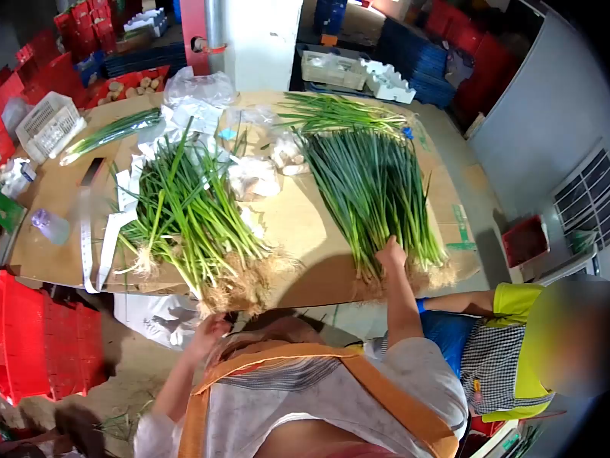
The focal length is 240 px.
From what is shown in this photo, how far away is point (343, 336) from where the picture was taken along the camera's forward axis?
1.42 m

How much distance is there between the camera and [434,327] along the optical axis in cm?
68.2

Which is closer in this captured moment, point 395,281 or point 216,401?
point 216,401

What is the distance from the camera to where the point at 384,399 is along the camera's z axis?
0.650ft

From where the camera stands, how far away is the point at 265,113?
0.94 metres

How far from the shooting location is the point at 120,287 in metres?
0.57

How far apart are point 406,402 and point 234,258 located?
0.56m

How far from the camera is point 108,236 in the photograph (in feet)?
1.90

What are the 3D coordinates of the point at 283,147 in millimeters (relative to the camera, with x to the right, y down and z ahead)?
(-75, -297, 823)

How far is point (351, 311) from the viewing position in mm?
1720

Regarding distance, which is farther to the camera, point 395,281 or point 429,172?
point 429,172

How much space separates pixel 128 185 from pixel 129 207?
122 mm

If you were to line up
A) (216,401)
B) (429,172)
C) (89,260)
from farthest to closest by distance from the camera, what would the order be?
1. (429,172)
2. (89,260)
3. (216,401)

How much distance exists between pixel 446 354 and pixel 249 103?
129.2 centimetres

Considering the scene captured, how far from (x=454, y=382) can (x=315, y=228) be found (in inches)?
24.77

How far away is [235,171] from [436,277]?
31.29 inches

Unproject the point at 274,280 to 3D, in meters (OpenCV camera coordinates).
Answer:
(-0.088, 0.152, 0.683)

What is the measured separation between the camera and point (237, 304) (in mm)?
622

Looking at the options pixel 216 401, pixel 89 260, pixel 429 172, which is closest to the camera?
pixel 216 401

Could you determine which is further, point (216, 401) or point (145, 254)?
point (145, 254)

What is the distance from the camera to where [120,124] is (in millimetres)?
712

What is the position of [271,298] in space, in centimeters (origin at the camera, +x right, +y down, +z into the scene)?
(-9.5, 20.1, 65.9)

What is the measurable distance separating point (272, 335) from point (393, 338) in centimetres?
28.6
